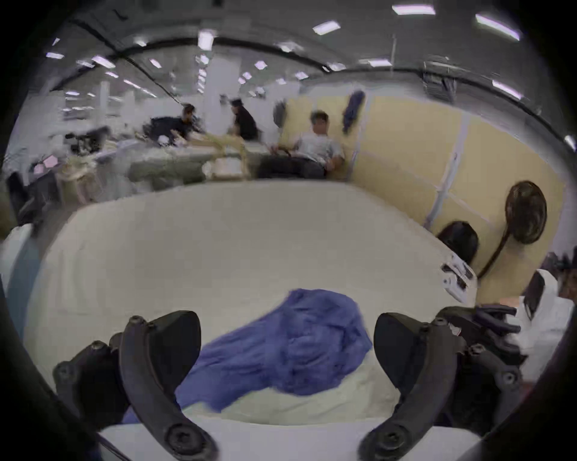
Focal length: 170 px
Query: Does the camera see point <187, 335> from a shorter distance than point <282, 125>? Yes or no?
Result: yes
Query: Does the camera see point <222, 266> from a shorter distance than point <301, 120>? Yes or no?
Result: yes
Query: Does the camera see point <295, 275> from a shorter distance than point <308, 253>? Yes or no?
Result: yes
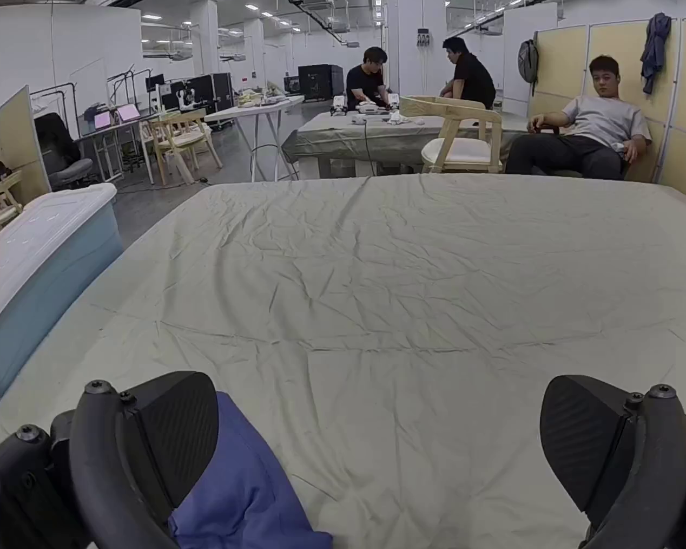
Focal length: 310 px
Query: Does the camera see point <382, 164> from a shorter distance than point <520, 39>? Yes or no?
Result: yes
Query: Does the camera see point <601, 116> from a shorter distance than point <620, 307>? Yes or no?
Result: no
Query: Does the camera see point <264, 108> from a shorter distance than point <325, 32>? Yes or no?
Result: yes
